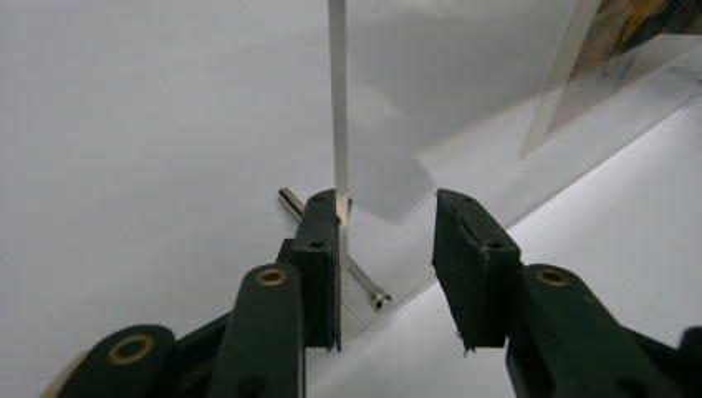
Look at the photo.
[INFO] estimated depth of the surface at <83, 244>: 13.4cm
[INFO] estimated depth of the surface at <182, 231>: 14.4cm
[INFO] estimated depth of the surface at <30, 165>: 15.0cm
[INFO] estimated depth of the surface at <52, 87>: 17.6cm
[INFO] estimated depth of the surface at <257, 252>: 14.4cm
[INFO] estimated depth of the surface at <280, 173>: 16.8cm
